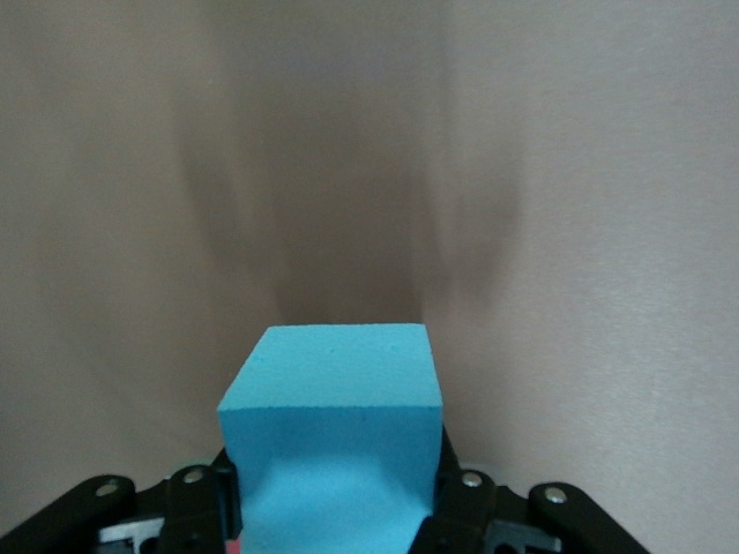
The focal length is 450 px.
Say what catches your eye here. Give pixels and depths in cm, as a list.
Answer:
- light blue block (329,433): 11.6 cm

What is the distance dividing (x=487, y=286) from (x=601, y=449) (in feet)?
0.29

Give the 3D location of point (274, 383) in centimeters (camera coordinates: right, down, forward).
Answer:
(-2.8, 2.9, 12.6)

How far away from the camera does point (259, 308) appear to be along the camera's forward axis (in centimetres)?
22.0

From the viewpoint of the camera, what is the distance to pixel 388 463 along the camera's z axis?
0.387ft

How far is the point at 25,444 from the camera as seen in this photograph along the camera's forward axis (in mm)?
300

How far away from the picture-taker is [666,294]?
0.17m

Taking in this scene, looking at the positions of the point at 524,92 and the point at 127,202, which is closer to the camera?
the point at 524,92

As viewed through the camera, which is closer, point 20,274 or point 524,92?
point 524,92

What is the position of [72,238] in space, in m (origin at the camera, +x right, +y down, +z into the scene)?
(-0.163, -0.024, 0.240)

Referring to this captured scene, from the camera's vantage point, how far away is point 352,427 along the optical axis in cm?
11.5

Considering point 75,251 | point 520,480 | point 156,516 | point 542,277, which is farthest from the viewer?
point 75,251

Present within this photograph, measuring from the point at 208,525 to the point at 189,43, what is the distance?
188 mm

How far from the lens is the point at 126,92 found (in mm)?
206

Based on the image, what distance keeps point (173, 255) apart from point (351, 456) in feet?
0.51

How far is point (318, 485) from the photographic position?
0.394 ft

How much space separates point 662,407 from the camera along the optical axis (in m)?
0.18

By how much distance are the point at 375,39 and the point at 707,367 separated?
179mm
